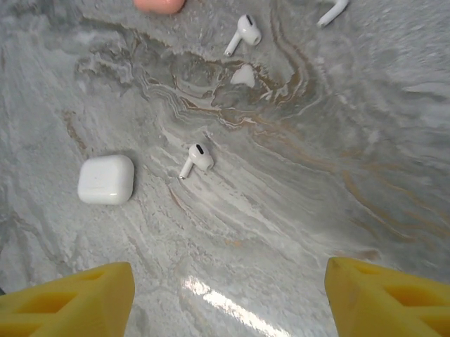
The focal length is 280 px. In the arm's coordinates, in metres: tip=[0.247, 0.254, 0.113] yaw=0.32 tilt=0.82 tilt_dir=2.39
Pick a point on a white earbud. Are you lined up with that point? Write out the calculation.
White earbud: pixel (247, 31)
Going straight down, the gripper lands at: (297, 255)
Offset right in the picture ~ -0.018 m
Offset up in the picture ~ 0.164 m
Picture right, in the arm's axes = (cos(yaw), sin(yaw)) = (cos(0.32), sin(0.32)) = (0.949, 0.315)
Picture up, in the arm's axes = (-sin(yaw), cos(yaw)) = (-0.315, 0.949)
Move = offset right * picture right + offset up * picture up = -0.018 * (0.949, 0.315) + 0.164 * (-0.315, 0.949) = (-0.069, 0.150) m
Target = tip + move = (0.247, 0.254) + (-0.069, 0.150) = (0.178, 0.404) m
Distance to move = sqrt((-0.069)**2 + 0.150**2) = 0.165 m
Lined up (within 0.02 m)? 0.165 >= 0.02, so no
